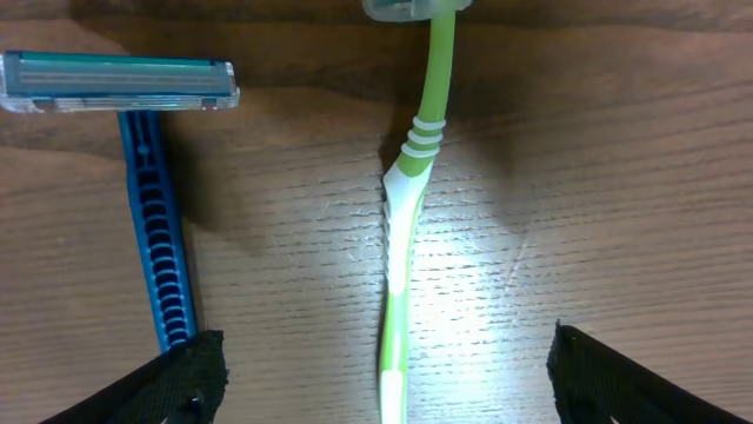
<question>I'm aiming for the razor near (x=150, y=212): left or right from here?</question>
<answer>left</answer>
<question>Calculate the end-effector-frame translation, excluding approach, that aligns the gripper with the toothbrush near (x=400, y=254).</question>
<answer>0.7 cm right and 1.3 cm up</answer>
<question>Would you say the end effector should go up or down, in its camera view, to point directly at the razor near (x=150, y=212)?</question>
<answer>up</answer>
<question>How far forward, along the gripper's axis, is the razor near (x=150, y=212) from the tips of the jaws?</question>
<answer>about 2.1 cm</answer>
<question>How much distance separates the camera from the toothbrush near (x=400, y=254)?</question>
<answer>about 11.1 cm</answer>
